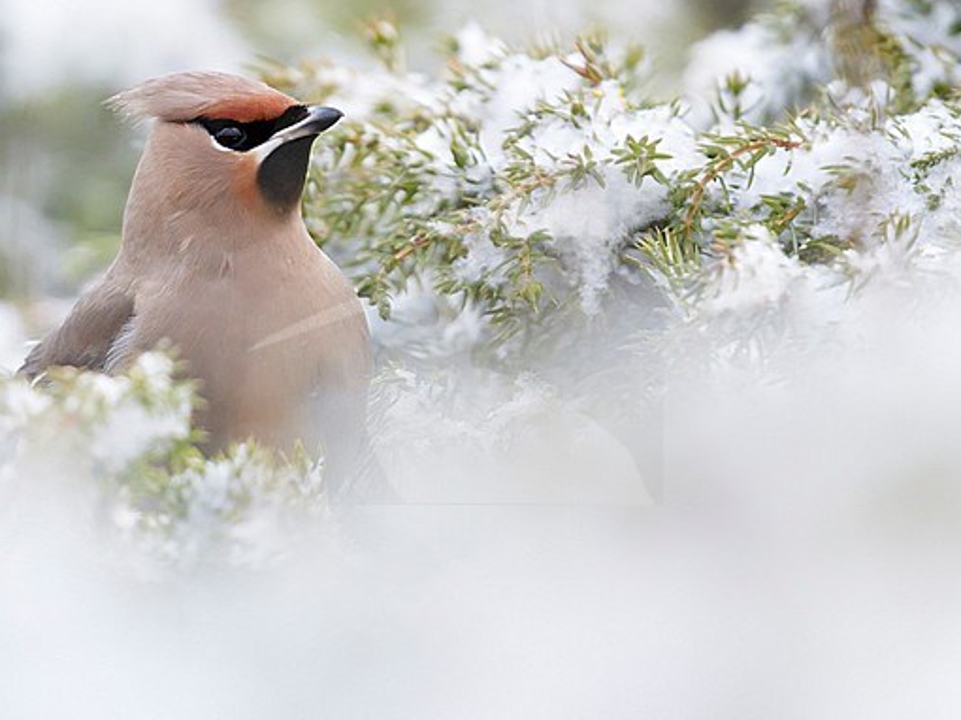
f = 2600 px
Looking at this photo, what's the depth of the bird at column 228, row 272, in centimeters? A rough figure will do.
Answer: 56 cm
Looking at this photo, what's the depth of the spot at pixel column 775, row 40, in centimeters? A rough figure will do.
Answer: 66 cm
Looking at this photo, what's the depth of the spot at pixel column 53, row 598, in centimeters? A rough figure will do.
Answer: 42 cm
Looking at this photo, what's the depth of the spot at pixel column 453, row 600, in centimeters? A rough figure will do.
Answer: 41 cm
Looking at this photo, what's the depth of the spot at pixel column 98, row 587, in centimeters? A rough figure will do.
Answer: 43 cm
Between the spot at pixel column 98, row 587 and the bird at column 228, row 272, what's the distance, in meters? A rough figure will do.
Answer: 0.14 m
